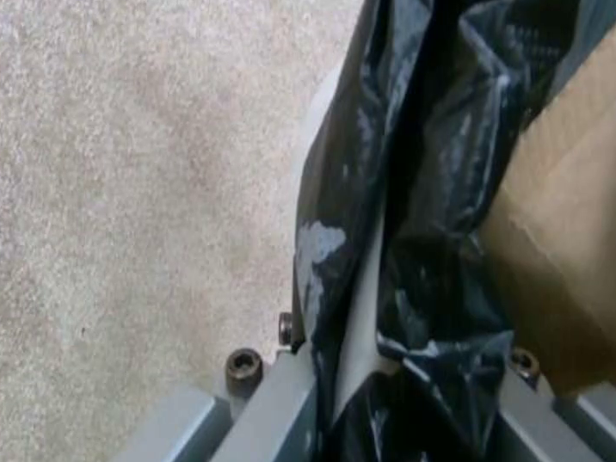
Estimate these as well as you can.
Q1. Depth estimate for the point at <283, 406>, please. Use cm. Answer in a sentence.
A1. The distance between the lens and the point at <283, 406> is 8.9 centimetres.

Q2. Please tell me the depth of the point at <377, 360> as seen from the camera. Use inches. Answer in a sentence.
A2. The point at <377, 360> sits 3.5 inches from the camera.

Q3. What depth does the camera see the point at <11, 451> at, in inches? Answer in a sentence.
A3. The distance between the lens and the point at <11, 451> is 12.2 inches.

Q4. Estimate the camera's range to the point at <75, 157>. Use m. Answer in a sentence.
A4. From where the picture was taken, the point at <75, 157> is about 0.358 metres away.

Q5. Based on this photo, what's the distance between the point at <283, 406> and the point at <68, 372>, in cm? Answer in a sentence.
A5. Going straight from the point at <283, 406> to the point at <68, 372> covers 31.9 centimetres.

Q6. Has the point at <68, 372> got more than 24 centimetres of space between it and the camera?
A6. Yes

